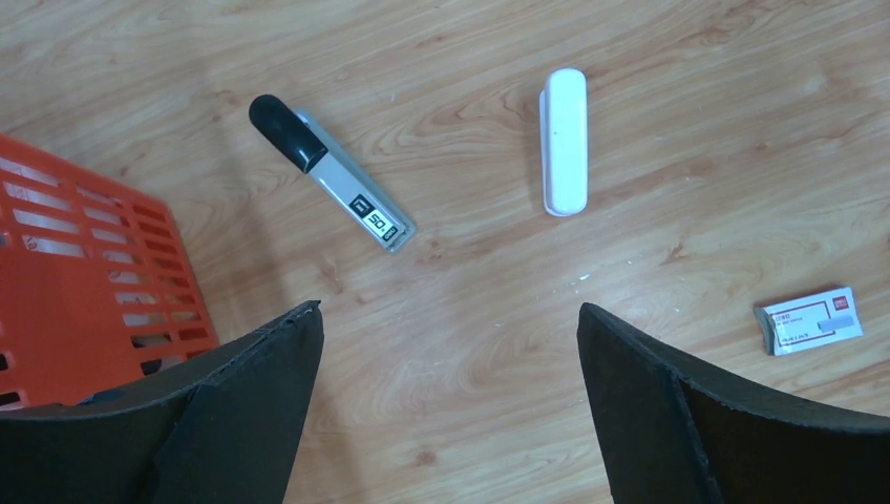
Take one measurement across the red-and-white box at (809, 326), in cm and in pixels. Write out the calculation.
Physical size ≈ 3.9 cm
Edge pixels: (802, 297), (814, 347)
Size in the image = √((814 - 802)² + (347 - 297)²) = 51 px
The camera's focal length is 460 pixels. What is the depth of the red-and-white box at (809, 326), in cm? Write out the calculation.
Distance = focal length × physical size / size in the image = 460 × 3.9 / 51 = 35.2 cm
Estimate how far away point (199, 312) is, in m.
0.372
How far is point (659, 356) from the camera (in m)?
0.098
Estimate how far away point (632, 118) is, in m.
0.371
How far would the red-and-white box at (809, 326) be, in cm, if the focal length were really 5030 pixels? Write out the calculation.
Distance = focal length × physical size / size in the image = 5030 × 3.9 / 51 = 384.6 cm
